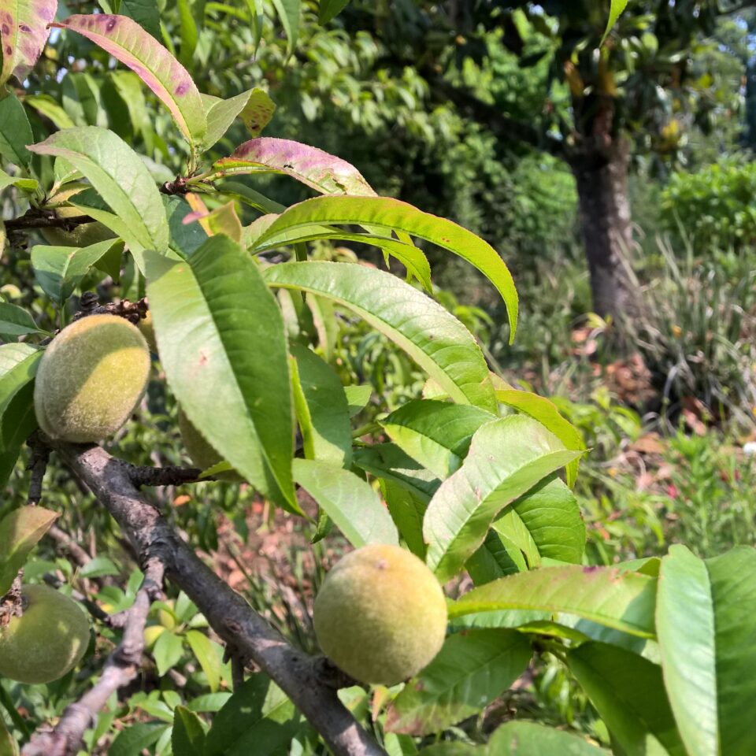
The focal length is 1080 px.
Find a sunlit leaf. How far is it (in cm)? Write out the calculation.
Pixel: (226, 357)
Endpoints: (190, 256), (294, 509)
Size in pixels = sqrt((294 - 190)^2 + (509 - 256)^2) = 274 px
True size ≈ 8.0 cm
Distance from the camera = focal length * true size / size in pixels = 1080 * 8.0 / 274 = 31.5 cm
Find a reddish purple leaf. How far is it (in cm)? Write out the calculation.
Pixel: (297, 166)
Endpoints: (218, 160), (374, 191)
Size in pixels = sqrt((374 - 218)^2 + (191 - 160)^2) = 159 px
True size ≈ 5.9 cm
Distance from the camera = focal length * true size / size in pixels = 1080 * 5.9 / 159 = 40.1 cm
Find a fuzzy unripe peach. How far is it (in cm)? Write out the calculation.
Pixel: (381, 615)
Endpoints: (375, 544), (386, 684)
Size in pixels = sqrt((386 - 375)^2 + (684 - 544)^2) = 140 px
True size ≈ 4.1 cm
Distance from the camera = focal length * true size / size in pixels = 1080 * 4.1 / 140 = 31.6 cm
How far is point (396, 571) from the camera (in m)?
0.316
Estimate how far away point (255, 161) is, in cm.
39.8
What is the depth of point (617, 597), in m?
0.319
